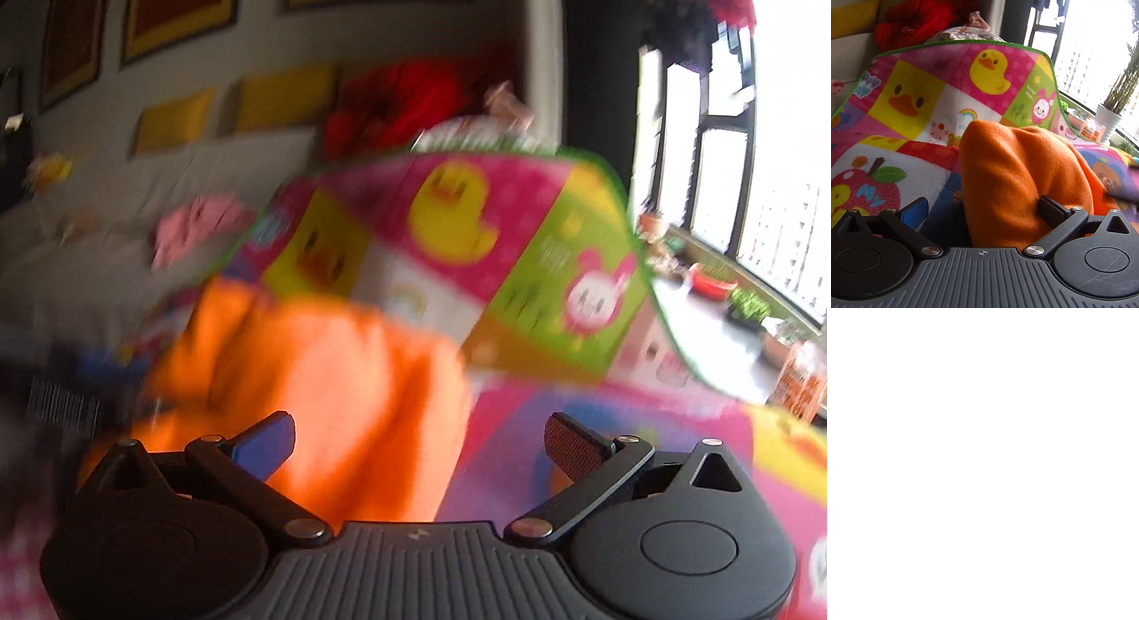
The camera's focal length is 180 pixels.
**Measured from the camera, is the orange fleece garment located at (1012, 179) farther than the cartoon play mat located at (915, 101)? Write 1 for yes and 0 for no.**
0

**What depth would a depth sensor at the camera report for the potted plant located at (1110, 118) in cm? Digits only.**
137.0

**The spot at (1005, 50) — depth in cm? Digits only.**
41.7

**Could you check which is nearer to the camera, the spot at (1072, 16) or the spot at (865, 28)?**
spot at (865, 28)

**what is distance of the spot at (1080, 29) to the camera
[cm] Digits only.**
179.6

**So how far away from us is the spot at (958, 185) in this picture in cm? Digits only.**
21.9

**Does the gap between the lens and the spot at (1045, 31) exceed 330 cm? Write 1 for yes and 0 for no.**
0

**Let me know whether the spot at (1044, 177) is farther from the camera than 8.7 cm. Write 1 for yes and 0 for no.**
1

